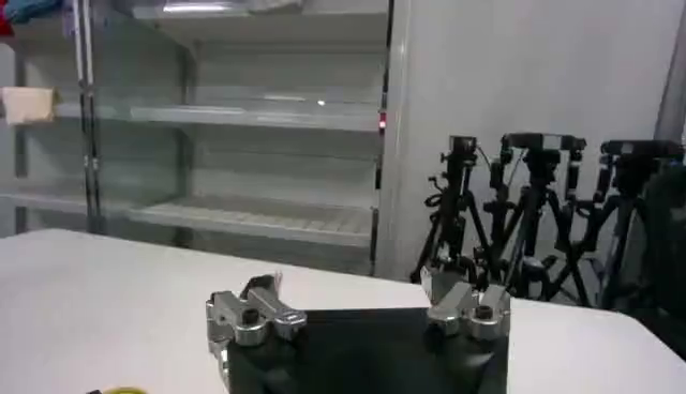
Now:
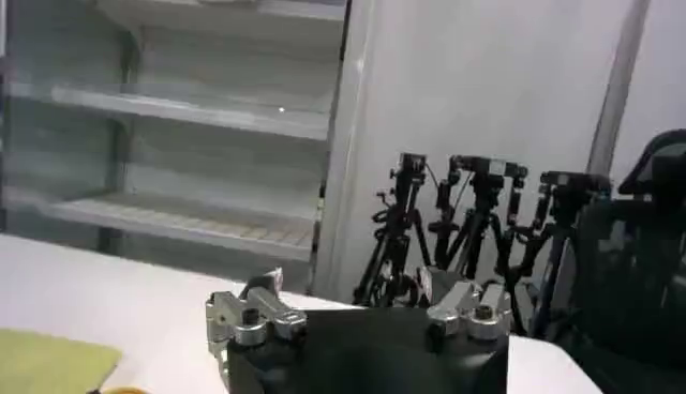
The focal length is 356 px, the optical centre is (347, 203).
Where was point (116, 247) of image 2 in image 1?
[192, 243]
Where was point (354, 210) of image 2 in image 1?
[408, 195]
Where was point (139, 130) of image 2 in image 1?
[201, 136]
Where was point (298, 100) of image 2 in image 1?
[344, 93]
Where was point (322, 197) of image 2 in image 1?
[377, 187]
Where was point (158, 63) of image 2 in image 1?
[212, 73]
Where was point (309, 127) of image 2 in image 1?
[358, 119]
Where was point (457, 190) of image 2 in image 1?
[510, 168]
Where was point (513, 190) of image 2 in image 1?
[571, 163]
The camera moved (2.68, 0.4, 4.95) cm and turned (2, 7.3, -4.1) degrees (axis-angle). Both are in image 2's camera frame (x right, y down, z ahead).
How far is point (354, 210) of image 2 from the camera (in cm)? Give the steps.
Match in image 1: (408, 195)
Lens distortion: small
Corrected for the turn = (408, 195) rotated by (-2, -7.3, 4.1) degrees = (362, 210)
Shift in x = 362 - 354 = 8 px, too small to triangulate
Depth ≈ 157.7 cm
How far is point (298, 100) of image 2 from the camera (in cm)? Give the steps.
Match in image 1: (344, 93)
Lens distortion: small
Corrected for the turn = (344, 93) rotated by (-2, -7.3, 4.1) degrees = (306, 104)
Shift in x = 306 - 298 = 8 px, too small to triangulate
Depth ≈ 142.6 cm
